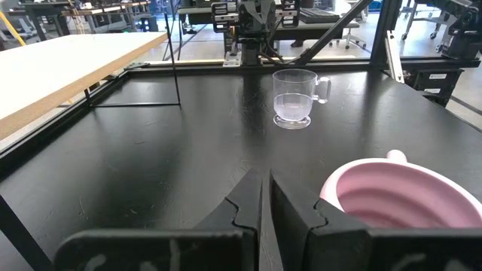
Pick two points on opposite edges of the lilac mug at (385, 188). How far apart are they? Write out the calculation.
True size ~ 7.6 cm
Opposite edges: (322, 188), (462, 188)
Size in the image = 462 - 322 = 140 px
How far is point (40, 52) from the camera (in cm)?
34.1
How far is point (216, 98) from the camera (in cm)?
54.6
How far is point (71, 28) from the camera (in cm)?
408.1
